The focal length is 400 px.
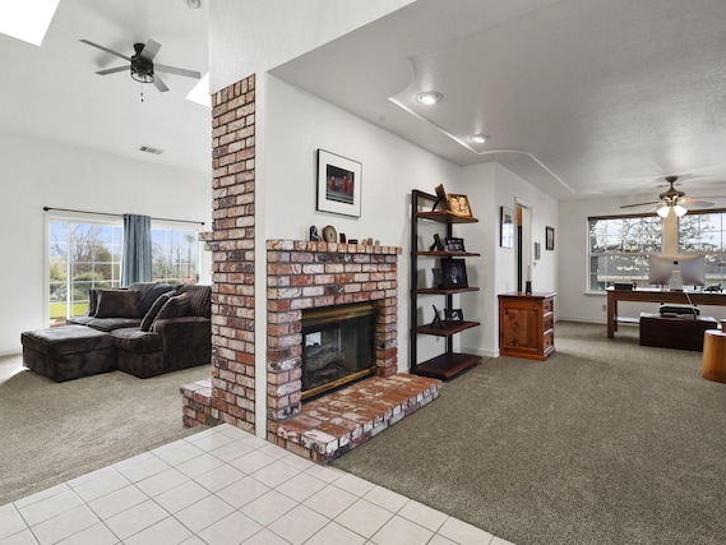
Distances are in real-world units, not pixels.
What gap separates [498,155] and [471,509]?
3.78 m

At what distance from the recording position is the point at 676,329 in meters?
5.21

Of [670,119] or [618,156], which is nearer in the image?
[670,119]

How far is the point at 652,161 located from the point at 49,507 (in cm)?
620

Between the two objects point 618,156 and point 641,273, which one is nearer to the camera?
point 618,156

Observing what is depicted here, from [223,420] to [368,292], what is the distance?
1.35m

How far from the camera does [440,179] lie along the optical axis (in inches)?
177

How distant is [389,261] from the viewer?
3.44 metres

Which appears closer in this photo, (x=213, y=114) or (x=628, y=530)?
(x=628, y=530)

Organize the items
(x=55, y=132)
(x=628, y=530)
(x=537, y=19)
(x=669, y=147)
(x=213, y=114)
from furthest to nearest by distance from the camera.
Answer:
1. (x=55, y=132)
2. (x=669, y=147)
3. (x=213, y=114)
4. (x=537, y=19)
5. (x=628, y=530)

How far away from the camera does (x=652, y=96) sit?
2.98m

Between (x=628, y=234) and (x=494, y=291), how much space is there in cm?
425

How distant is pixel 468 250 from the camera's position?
16.1 feet

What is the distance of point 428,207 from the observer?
422 cm

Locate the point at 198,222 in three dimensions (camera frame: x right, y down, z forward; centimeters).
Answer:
(-287, -87, 719)

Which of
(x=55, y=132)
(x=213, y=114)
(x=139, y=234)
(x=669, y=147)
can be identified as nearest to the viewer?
(x=213, y=114)

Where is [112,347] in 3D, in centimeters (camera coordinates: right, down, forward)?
(-256, 77, 424)

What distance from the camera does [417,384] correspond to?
10.4ft

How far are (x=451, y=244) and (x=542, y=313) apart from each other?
1.39 meters

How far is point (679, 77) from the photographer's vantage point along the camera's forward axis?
2673 millimetres

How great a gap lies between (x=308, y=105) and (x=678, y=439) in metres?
3.26

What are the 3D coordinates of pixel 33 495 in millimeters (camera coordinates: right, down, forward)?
(-1507, 1025, 1907)

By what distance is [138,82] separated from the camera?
4171mm
